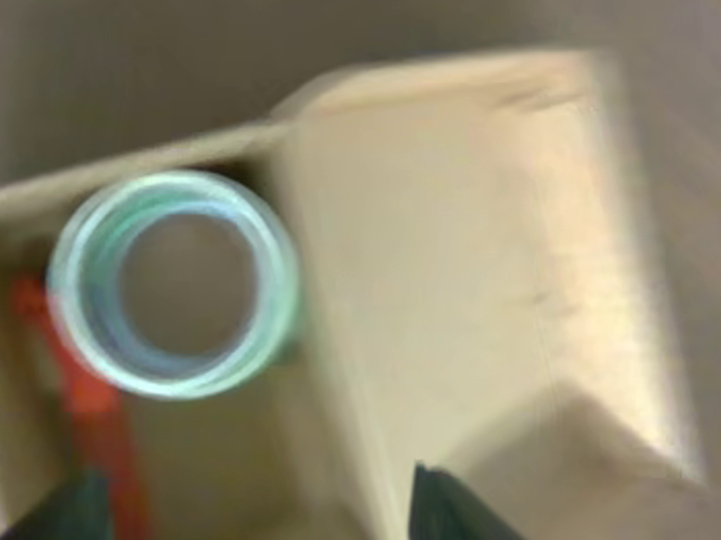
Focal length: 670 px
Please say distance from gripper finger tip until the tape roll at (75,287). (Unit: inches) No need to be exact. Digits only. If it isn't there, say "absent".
7
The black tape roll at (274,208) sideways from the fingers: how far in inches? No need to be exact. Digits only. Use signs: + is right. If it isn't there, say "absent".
absent
